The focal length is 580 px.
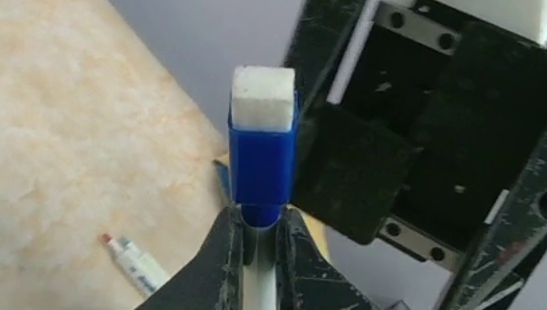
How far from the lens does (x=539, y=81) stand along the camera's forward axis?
7.79 inches

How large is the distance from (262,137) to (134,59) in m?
0.56

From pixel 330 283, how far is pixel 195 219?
0.44 metres

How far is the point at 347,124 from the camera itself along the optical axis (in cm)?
22.4

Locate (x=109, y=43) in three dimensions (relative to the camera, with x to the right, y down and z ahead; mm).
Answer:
(-176, -119, 615)

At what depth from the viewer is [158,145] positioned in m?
0.56

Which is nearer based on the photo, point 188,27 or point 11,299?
point 11,299

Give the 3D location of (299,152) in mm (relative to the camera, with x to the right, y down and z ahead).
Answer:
(10, -1, 224)

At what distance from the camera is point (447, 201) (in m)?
0.23

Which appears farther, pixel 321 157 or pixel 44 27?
pixel 44 27

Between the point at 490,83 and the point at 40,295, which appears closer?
the point at 490,83

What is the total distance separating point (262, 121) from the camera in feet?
0.36

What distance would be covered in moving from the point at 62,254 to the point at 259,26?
409 mm

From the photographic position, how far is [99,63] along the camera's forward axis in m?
0.58

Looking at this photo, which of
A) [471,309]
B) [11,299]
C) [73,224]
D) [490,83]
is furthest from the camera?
[73,224]

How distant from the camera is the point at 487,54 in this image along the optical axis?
0.662 ft

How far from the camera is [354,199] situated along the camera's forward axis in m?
0.23

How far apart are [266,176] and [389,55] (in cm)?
12.4

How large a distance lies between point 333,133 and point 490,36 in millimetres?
66

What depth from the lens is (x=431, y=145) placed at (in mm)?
219

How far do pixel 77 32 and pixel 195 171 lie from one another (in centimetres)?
18.6

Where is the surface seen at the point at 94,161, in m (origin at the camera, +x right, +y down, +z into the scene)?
(-0.148, 0.005, 0.476)

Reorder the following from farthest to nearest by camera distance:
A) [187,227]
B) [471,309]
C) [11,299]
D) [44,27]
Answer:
[44,27], [187,227], [11,299], [471,309]
